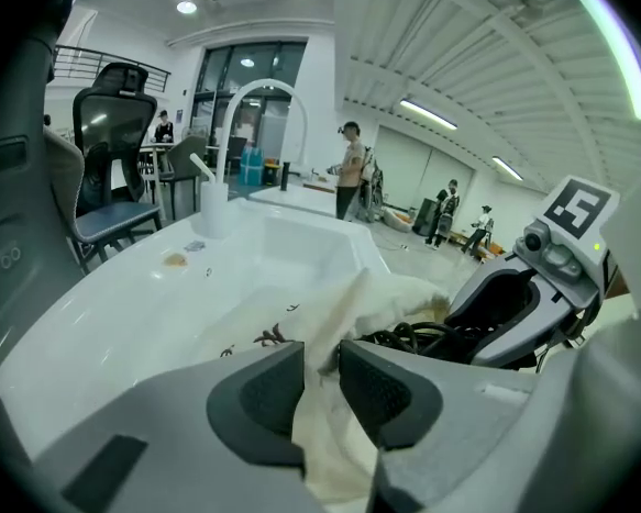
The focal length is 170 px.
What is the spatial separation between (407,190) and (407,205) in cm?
44.3

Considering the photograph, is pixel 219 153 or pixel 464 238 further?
pixel 464 238

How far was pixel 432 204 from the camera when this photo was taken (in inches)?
142.99

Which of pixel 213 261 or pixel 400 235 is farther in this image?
pixel 400 235

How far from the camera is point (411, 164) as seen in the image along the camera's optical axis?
380.7cm

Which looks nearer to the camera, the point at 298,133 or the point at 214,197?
the point at 214,197

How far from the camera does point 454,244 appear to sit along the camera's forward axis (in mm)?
3897

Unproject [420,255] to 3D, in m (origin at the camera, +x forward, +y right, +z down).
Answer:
(2.891, 1.914, -0.024)

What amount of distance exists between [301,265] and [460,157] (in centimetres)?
560.7

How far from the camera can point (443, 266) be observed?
2.686 metres

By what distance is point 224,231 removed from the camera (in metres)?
0.333

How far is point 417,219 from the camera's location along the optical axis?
12.703ft

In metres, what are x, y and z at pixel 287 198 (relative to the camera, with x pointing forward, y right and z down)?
(0.826, -0.171, -0.301)

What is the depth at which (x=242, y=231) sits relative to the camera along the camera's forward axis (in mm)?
403

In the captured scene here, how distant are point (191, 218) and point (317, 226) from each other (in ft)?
1.136

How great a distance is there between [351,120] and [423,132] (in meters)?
1.939

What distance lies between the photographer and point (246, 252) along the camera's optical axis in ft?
1.431

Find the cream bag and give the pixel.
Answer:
(360, 305)
